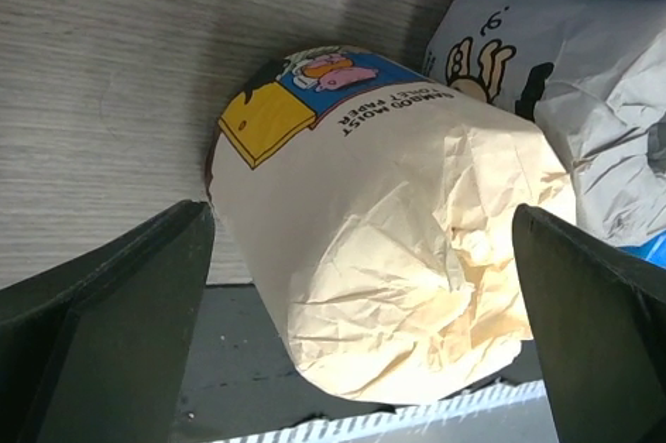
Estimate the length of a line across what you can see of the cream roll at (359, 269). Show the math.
Real size ~ 10.8 cm
Opposite edges: (316, 386), (430, 80)
Size in the image = sqrt((430 - 316)**2 + (386 - 80)**2) = 327 px
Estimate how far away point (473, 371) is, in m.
0.198
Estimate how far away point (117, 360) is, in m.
0.092
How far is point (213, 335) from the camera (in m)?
0.284
